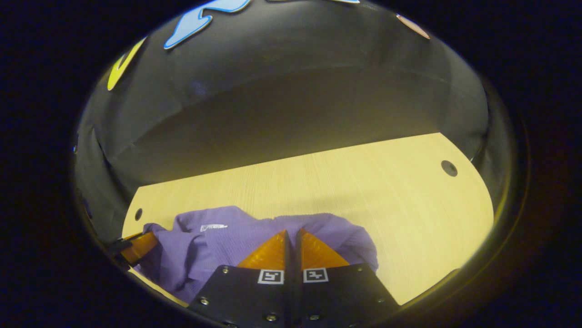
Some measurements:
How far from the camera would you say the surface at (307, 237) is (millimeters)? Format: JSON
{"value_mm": 122}
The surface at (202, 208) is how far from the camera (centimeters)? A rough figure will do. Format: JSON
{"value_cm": 24}
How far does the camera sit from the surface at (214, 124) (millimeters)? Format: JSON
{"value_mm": 235}
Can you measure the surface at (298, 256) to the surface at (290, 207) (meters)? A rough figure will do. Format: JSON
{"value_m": 0.12}
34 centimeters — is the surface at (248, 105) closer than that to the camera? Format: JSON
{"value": true}
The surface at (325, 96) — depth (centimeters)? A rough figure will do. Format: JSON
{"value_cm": 21}
